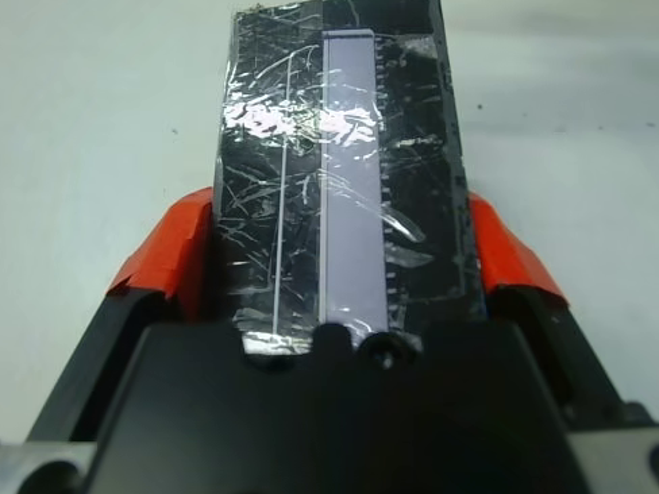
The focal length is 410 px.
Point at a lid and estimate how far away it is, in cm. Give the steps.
Location: (345, 199)
Opposite edges: (215, 189), (460, 153)
Apparent size = sqrt((460 - 215)^2 + (189 - 153)^2) = 248 px
Physical size: about 6.6 cm
Depth = focal length * physical size / apparent size = 410 * 6.6 / 248 = 10.9 cm
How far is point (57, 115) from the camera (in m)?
0.184
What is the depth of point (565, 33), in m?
0.213
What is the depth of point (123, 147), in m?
0.172
